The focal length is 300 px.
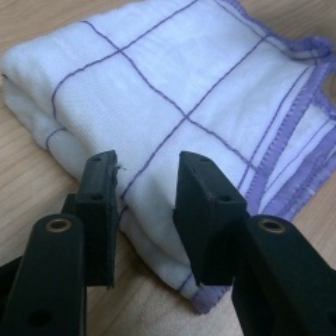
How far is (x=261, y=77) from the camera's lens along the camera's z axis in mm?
171

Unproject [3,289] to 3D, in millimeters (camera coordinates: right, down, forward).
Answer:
(-35, 26, 60)

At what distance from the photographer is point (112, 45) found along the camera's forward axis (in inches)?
5.18

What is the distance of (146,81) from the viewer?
0.431ft

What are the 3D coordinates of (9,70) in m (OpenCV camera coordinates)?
(-0.063, -0.039, 0.112)

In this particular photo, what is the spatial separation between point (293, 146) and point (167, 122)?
0.237 feet

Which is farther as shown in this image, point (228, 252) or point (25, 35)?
point (25, 35)

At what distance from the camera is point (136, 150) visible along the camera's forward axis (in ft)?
0.340

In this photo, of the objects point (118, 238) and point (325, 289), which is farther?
point (118, 238)

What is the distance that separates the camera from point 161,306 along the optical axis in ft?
0.350

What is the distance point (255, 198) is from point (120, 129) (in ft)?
0.190

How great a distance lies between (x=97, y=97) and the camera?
10.8 cm

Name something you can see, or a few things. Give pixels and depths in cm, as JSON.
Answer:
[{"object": "cloth", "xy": [187, 105], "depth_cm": 13.5}]

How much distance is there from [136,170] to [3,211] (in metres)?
0.054

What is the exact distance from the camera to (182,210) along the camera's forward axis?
0.090 m

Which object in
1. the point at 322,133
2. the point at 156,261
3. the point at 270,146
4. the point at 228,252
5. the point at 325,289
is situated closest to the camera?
the point at 325,289

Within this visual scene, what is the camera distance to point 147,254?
111mm
